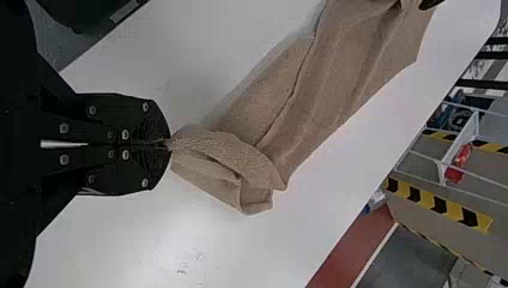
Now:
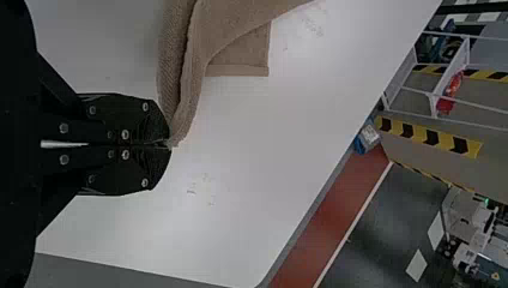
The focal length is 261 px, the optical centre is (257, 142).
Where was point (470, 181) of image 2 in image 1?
[481, 257]
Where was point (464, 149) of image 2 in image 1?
[473, 222]
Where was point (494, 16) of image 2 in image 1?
[500, 92]
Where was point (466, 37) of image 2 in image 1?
[475, 110]
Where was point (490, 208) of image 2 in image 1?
[504, 284]
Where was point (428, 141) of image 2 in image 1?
[435, 208]
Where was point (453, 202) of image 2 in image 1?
[461, 272]
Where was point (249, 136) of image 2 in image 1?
[251, 216]
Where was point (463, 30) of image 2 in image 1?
[472, 103]
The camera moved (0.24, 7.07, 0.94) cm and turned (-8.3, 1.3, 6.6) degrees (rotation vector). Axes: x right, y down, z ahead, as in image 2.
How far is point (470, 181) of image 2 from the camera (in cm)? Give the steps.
In image 1: (481, 257)
Lens distortion: small
Without the rotation = (481, 257) rotated by (8.3, -1.3, -6.6) degrees = (470, 189)
Disparity in y = 189 - 181 = 8 px, too small to triangulate
Estimated depth ≈ 222.8 cm
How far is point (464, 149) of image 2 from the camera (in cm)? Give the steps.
In image 1: (473, 222)
Lens distortion: small
Without the rotation = (473, 222) rotated by (8.3, -1.3, -6.6) degrees = (463, 158)
Disparity in y = 158 - 149 = 9 px, too small to triangulate
Estimated depth ≈ 189.9 cm
